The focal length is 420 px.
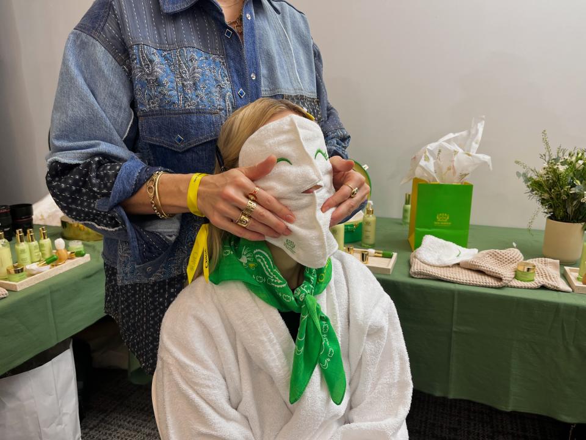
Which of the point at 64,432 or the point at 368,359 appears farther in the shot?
the point at 64,432

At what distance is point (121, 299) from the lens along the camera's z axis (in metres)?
1.05

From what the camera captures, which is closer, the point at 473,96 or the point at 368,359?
the point at 368,359

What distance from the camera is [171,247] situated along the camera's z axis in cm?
95

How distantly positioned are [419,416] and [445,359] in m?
0.69

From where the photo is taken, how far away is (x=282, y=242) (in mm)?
827

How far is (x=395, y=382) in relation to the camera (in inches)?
38.8

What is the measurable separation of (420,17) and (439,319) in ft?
4.48

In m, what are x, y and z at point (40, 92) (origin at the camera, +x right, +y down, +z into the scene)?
(-1.55, -0.78, 2.59)

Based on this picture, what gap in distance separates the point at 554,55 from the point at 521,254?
93 centimetres

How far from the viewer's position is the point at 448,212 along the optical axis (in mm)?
1628

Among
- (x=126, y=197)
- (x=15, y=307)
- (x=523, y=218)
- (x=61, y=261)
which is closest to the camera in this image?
(x=126, y=197)

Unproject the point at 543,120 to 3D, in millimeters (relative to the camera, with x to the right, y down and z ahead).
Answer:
(1125, -448, 1887)

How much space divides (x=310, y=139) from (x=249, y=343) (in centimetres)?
43

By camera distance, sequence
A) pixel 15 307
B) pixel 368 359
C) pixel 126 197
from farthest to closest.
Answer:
pixel 15 307 > pixel 368 359 > pixel 126 197

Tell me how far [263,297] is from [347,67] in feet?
5.09

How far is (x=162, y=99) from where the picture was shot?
879 mm

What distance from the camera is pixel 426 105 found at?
202 centimetres

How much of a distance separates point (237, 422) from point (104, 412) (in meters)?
1.54

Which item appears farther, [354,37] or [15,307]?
[354,37]

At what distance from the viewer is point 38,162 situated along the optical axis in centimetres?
270

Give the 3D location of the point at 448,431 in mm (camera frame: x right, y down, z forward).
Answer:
(694, 942, 1877)

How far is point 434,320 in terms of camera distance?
4.73 feet
